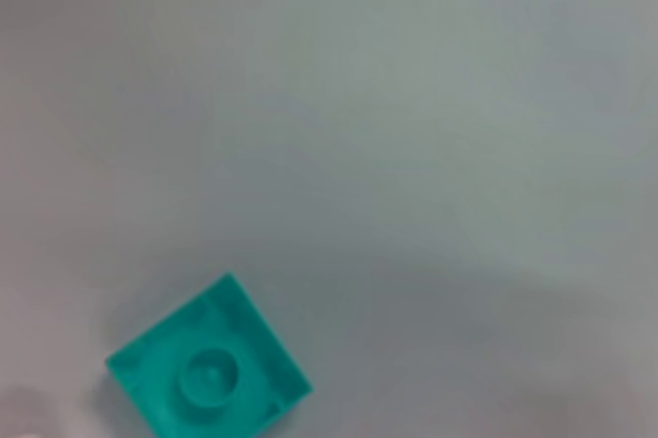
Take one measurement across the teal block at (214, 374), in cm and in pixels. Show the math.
Actual size ≈ 3.1 cm
Endpoints: (148, 421), (273, 334)
Size in the image = √((273 - 148)² + (421 - 334)²) = 152 px
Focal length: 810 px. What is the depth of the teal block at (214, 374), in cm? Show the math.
Distance = focal length × actual size / size in the image = 810 × 3.1 / 152 = 16.5 cm
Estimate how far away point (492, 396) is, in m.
0.192
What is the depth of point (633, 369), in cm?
19.8
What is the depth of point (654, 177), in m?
0.211
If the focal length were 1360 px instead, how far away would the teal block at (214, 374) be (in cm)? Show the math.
Distance = focal length × actual size / size in the image = 1360 × 3.1 / 152 = 27.7 cm
